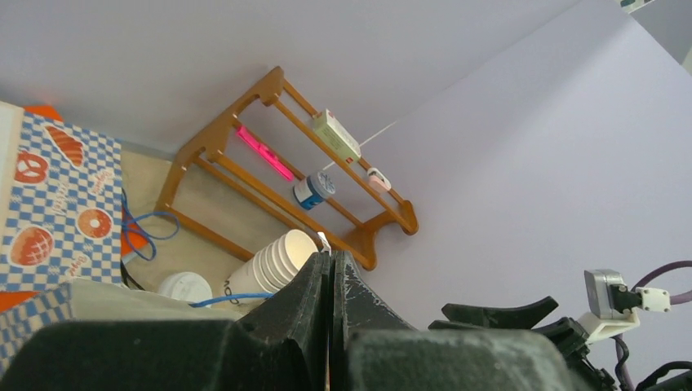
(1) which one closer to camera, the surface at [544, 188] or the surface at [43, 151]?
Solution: The surface at [43, 151]
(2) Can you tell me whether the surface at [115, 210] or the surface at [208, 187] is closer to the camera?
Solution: The surface at [115, 210]
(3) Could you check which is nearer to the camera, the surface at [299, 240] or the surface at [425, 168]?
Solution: The surface at [299, 240]
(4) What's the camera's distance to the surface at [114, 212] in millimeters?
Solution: Around 536 millimeters
